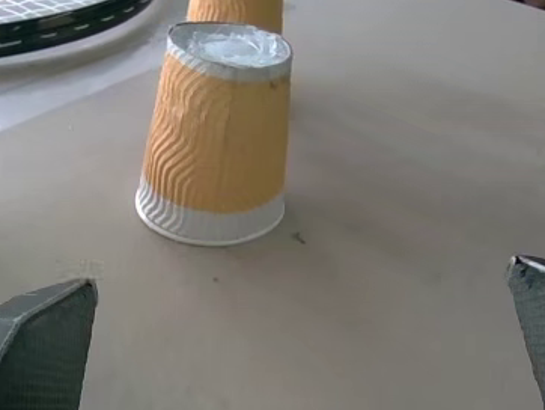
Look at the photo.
Question: depth of the surface at (411, 86)
Measure in inches. Digits only.
Answer: 18.4

Question: Roughly how far is the surface at (39, 228) from the surface at (455, 347) in the actual scene (inches)? Digits only.
Answer: 7.3

Question: Distance from camera: which is greater, the surface at (544, 373) or the surface at (231, 62)?
Answer: surface at (231, 62)

Question: What's the camera's distance to the surface at (455, 347) (inches)? Digits only.
Answer: 9.5

Question: how about the surface at (375, 382), is it farther than 10 inches from the camera
Answer: No

Question: How far away does the surface at (39, 228) sit from the point where this was shot (inches)? Digits only.
Answer: 10.3

Question: What depth does the camera see the surface at (184, 306) at (inches)? Digits only.
Answer: 9.3

